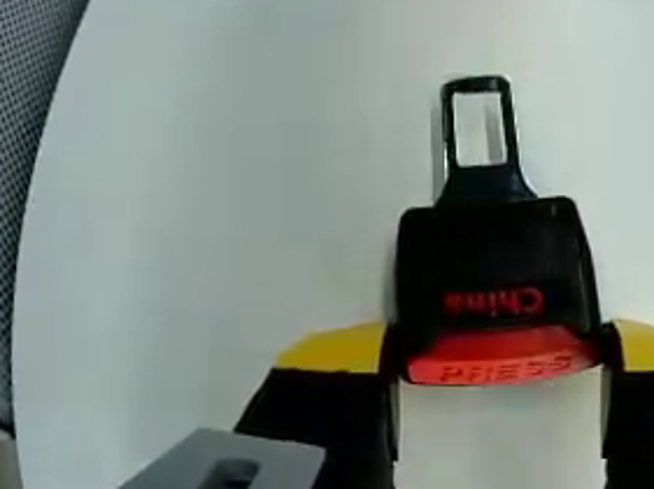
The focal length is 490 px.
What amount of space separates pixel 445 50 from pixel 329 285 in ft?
0.283

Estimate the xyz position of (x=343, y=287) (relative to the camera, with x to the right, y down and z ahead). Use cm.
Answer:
(0.4, 1.2, 14.4)

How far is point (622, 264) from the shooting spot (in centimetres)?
12.1

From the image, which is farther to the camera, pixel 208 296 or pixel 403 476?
pixel 208 296

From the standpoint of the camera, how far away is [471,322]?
0.110 meters

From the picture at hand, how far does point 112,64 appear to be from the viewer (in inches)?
7.76

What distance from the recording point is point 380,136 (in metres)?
0.152

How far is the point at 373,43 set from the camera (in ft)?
0.530

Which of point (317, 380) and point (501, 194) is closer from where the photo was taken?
point (317, 380)

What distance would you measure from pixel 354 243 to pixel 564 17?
0.106 metres

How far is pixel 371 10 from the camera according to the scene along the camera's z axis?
0.165 m

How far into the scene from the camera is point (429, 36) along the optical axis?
156 millimetres

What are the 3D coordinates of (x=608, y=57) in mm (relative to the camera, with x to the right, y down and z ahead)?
(92, -60, 135)

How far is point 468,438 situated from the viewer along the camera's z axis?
124 millimetres

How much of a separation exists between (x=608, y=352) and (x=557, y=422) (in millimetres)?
36

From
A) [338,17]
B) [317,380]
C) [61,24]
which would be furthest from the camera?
[61,24]

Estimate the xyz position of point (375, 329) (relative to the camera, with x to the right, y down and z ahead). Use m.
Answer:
(0.010, 0.019, 0.109)

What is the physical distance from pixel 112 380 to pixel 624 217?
0.574 ft

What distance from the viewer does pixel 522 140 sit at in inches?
5.42

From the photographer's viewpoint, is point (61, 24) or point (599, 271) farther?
point (61, 24)

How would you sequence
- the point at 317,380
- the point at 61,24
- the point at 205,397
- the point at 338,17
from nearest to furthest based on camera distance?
the point at 317,380 < the point at 205,397 < the point at 338,17 < the point at 61,24

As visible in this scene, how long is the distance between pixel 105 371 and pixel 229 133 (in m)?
0.097

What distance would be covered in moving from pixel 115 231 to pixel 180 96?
5.6cm
